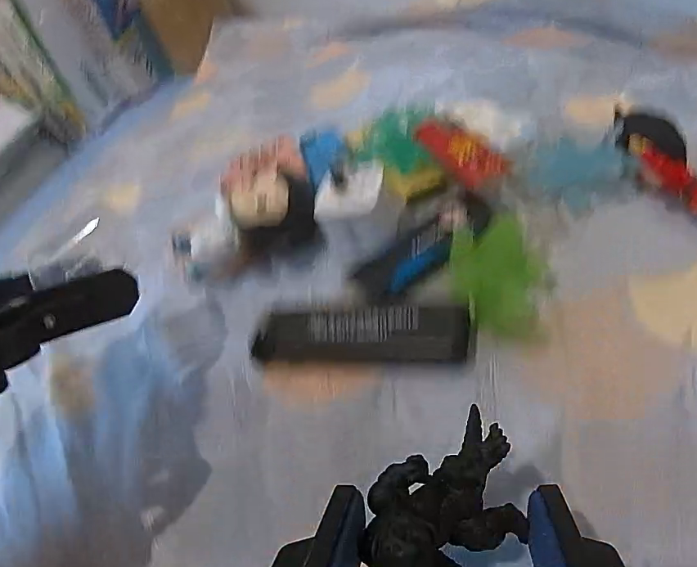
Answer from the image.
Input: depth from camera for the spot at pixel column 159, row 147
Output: 40.8cm.
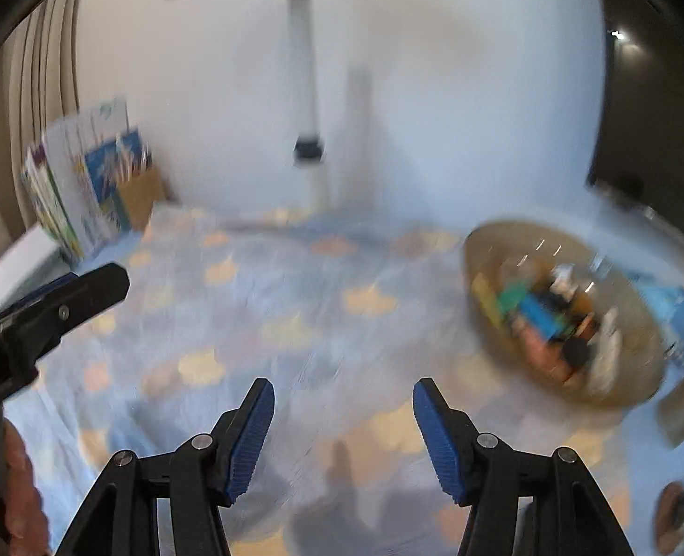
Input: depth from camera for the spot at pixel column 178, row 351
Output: 25.4cm.
